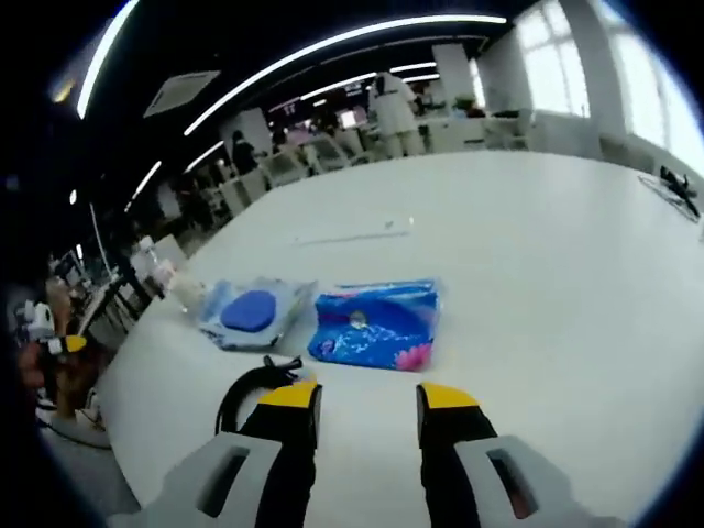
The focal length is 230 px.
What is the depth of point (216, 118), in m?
3.241
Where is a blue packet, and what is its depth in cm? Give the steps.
Pixel: (377, 336)
Opposite edges: (369, 368), (377, 284)
Apparent size = sqrt((377 - 369)^2 + (368 - 284)^2) = 84 px
True size: about 8.2 cm
Distance = focal length * true size / apparent size = 230 * 8.2 / 84 = 22.5 cm
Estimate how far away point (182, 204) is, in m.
3.498
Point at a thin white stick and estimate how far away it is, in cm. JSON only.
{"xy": [352, 234], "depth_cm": 41.6}
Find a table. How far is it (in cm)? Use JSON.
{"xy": [550, 286], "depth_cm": 20.6}
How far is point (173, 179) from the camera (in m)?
3.282
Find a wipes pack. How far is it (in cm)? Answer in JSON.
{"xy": [251, 314], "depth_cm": 29.6}
